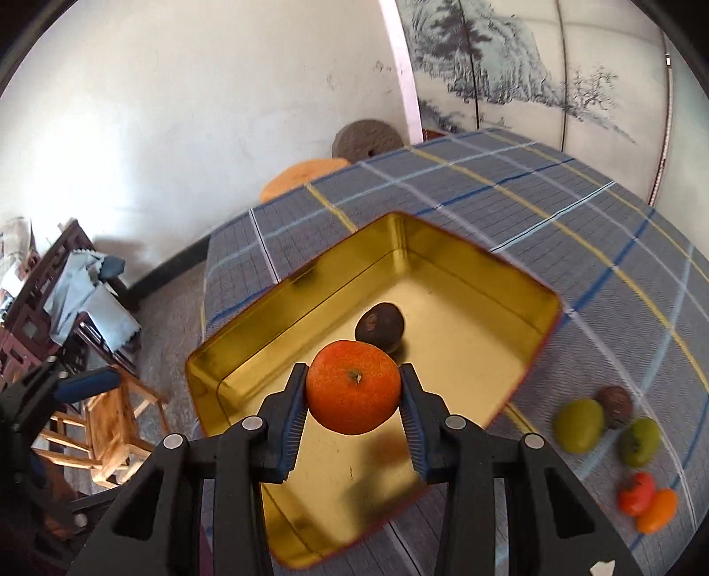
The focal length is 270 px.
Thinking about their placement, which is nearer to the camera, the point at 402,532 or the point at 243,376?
the point at 402,532

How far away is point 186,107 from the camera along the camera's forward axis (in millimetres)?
957

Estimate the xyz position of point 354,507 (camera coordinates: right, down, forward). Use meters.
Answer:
(0.001, 0.130, 0.139)

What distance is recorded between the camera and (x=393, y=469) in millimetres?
151

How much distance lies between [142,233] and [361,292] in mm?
1715

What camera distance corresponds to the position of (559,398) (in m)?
0.148

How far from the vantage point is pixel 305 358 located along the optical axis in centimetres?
22.2

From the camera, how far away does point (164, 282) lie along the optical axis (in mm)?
1536

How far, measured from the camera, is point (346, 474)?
0.155m

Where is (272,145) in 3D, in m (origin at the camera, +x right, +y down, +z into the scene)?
(-0.459, -0.893, 1.316)

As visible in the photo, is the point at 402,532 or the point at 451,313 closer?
the point at 402,532

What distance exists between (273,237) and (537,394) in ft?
1.132

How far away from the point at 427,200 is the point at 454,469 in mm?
333

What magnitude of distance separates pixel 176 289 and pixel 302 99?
1368 mm

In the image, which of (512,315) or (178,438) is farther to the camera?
(512,315)

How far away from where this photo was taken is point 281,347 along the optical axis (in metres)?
0.234

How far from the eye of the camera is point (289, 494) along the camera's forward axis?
152 mm

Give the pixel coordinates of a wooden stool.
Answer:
[120,426]
